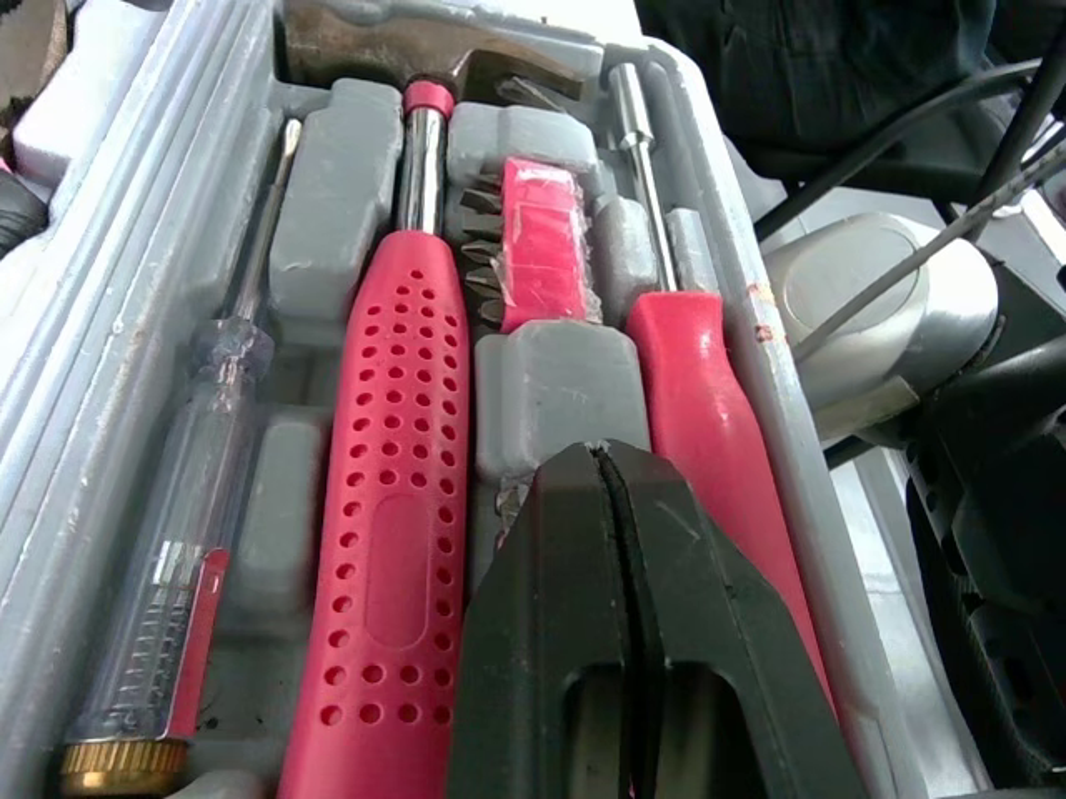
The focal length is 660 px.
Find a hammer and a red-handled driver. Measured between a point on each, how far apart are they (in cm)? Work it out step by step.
Hammer: at (478, 65), depth ≈ 16.1 cm
Red-handled driver: at (372, 733), depth ≈ 7.7 cm
Gap in the image plane ≈ 12.3 cm
Depth gap = 16.1 - 7.7 = 8.4 cm
Distance = √(gap in the image plane² + depth gap²) = √(12.3² + 8.4²) = 14.9 cm
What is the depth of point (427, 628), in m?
0.085
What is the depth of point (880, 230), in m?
0.241
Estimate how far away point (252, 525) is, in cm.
9.3
